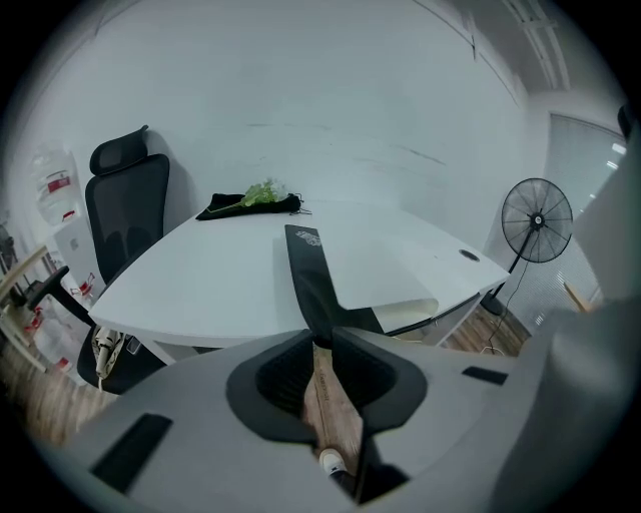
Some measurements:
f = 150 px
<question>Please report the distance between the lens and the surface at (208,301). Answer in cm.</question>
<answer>15.0 cm</answer>
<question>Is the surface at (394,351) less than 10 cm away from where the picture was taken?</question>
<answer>Yes</answer>
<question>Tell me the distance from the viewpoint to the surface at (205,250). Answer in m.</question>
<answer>0.239 m</answer>
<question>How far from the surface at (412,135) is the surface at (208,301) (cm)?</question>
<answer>93.6 cm</answer>
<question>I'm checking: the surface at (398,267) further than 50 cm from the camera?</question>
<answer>No</answer>
